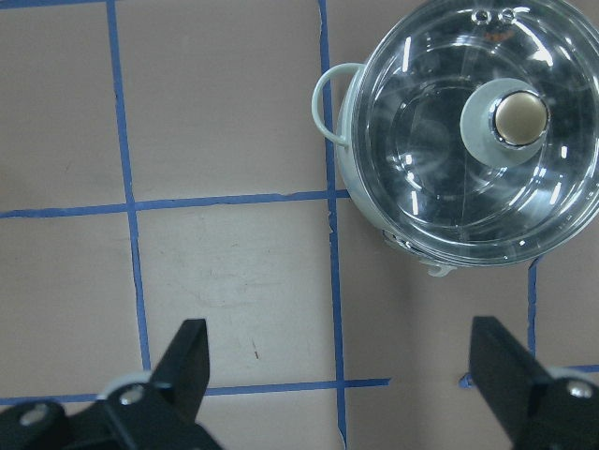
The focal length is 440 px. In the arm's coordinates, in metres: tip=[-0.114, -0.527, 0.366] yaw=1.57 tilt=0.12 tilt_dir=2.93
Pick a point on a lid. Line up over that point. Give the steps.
Lid: pixel (474, 130)
Spot straight below the gripper: (316, 228)
Error right in the image ≈ 0.120 m
Error up in the image ≈ 0.092 m
Image right, in the arm's axes = (cos(yaw), sin(yaw)) = (cos(1.57), sin(1.57)) = (0.001, 1.000)
Image up, in the arm's axes = (-sin(yaw), cos(yaw)) = (-1.000, 0.001)
Move = error right * image right + error up * image up = 0.120 * (0.001, 1.000) + 0.092 * (-1.000, 0.001) = (-0.092, 0.120) m
Goal = tip + move = (-0.114, -0.527) + (-0.092, 0.120) = (-0.206, -0.407) m
Distance to move = sqrt((-0.092)^2 + 0.120^2) = 0.151 m
Lined up before moving (within 0.02 m)? 0.151 >= 0.02, so no
